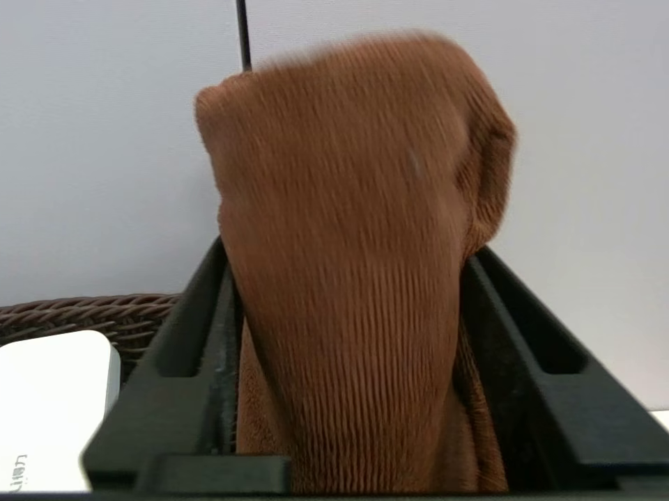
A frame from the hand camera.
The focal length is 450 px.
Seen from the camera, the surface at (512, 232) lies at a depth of 23 cm.
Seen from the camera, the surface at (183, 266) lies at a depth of 22 cm.
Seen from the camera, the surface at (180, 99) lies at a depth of 19 cm.
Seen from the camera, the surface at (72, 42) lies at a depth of 18 cm.
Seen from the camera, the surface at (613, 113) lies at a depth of 21 cm.
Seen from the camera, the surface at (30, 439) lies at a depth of 17 cm.
